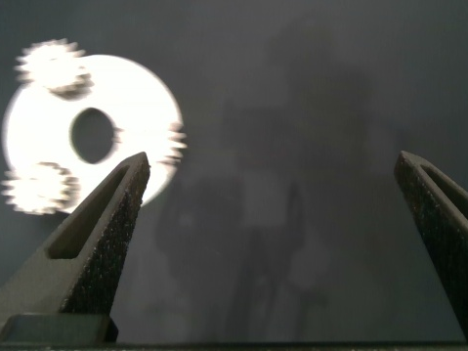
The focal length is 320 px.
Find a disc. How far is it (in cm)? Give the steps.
Location: (137, 98)
Edges: (3, 143), (182, 122)
Apparent span = √((182 − 3)² + (143 − 122)²) = 180 px
Actual span ≈ 15.6 cm
Depth = focal length × actual span / apparent span = 320 × 15.6 / 180 = 27.7 cm
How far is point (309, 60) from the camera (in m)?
0.302
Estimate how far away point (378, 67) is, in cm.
30.8
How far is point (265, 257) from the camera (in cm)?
29.5
